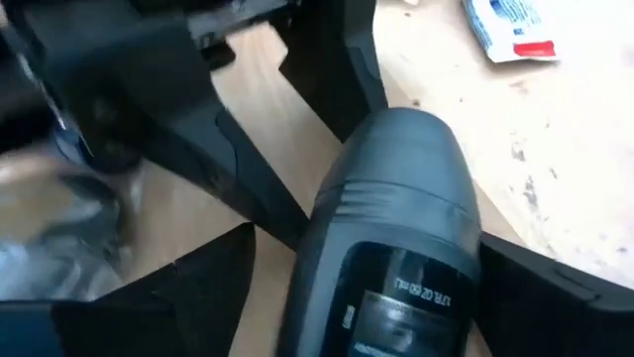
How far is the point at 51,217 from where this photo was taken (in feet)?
0.358

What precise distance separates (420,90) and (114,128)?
10.8cm

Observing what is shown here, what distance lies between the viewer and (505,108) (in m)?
0.122

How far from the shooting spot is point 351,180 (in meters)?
0.077

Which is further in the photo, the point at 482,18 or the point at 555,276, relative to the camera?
the point at 482,18

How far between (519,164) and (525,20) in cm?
8.7

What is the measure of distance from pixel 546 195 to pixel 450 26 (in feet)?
0.310

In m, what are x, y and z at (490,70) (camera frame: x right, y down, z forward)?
(0.072, -0.046, 0.134)

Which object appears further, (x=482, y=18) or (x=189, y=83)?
(x=482, y=18)

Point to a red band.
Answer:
(536,49)

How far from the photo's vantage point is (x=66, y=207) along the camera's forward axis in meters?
0.111

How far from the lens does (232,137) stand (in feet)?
0.259

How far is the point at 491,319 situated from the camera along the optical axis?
8.3 centimetres

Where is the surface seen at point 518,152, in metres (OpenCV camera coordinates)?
(0.069, -0.010, 0.111)

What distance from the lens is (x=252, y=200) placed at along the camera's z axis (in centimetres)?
8.5

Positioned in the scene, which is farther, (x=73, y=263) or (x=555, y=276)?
(x=73, y=263)

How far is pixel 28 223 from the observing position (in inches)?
4.27

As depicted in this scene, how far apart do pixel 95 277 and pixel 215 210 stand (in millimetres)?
40
